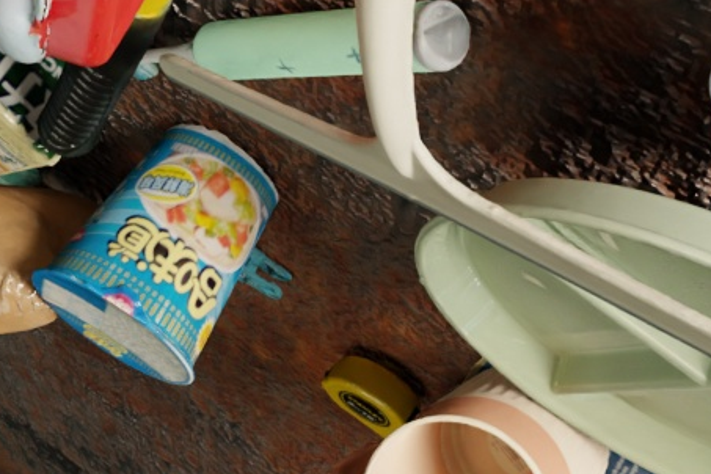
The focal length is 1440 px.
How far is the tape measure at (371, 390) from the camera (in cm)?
86.9
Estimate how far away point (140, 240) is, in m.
0.695
